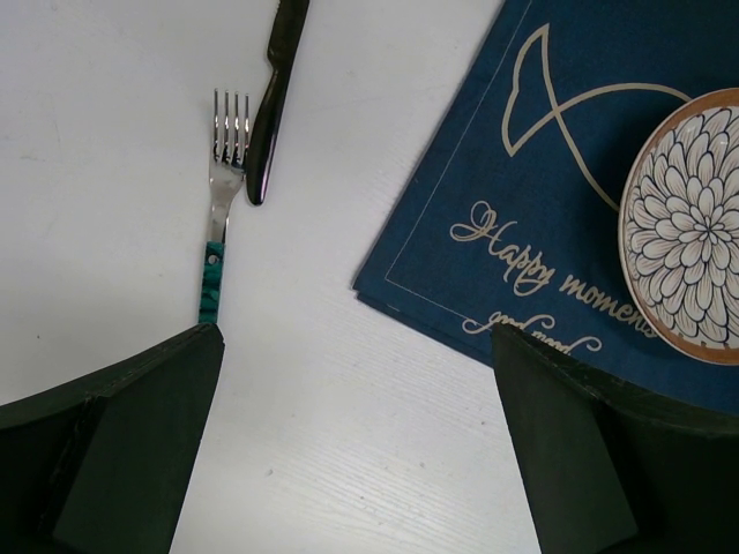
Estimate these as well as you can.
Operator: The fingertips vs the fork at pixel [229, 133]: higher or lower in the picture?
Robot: lower
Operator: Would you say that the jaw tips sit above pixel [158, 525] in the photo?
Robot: yes
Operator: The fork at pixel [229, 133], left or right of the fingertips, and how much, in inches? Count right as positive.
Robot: -3.6
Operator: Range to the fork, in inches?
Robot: 12.2
